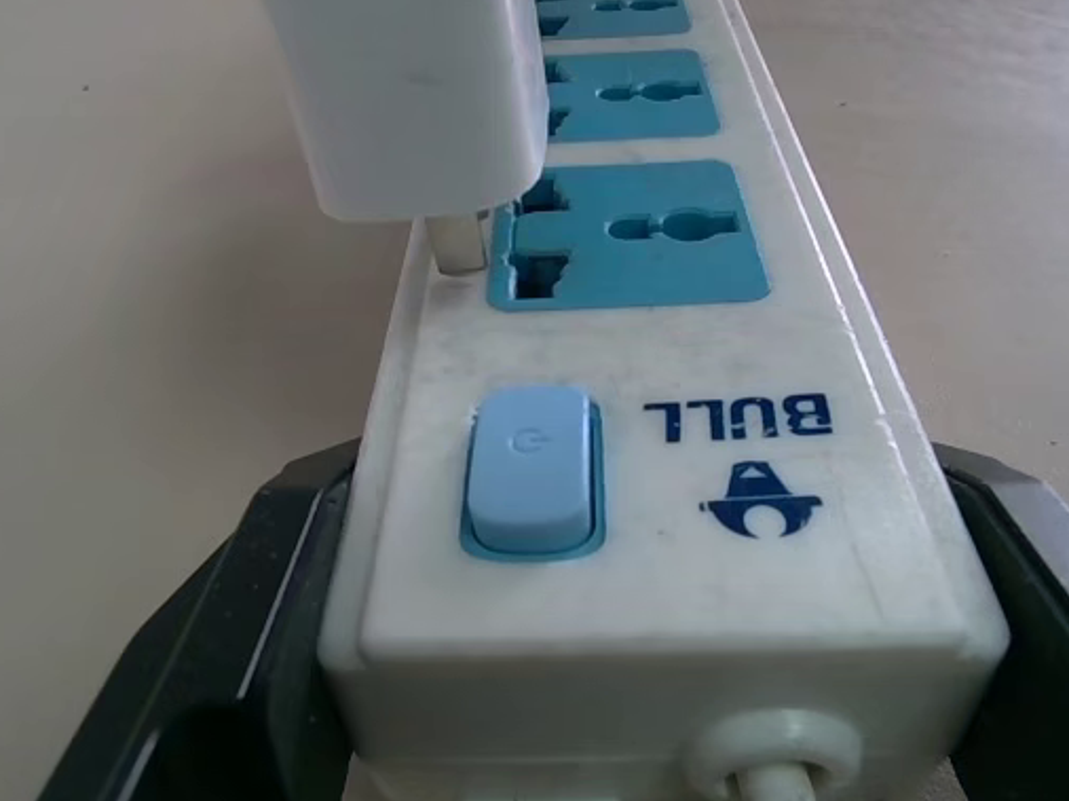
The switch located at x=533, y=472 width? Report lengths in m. 0.011 meters.
